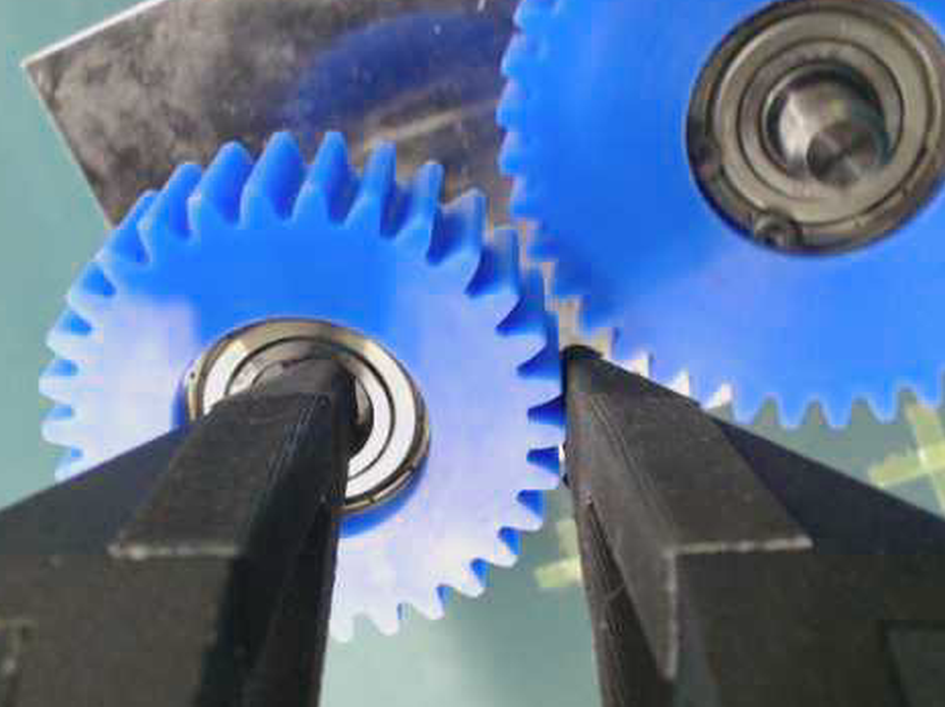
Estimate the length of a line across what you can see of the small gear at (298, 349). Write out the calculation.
Physical size: about 5.8 cm
Edge pixels: (108, 240), (543, 491)
Size in pixels = sqrt((543 - 108)^2 + (491 - 240)^2) = 502 px
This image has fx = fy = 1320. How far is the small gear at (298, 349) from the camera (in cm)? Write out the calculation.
Distance from the camera = focal length * physical size / size in pixels = 1320 * 5.8 / 502 = 15.3 cm
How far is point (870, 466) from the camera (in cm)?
25.1
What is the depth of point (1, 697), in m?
0.079
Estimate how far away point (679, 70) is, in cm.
16.7
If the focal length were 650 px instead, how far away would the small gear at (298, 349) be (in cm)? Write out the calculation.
Distance from the camera = focal length * physical size / size in pixels = 650 * 5.8 / 502 = 7.5 cm
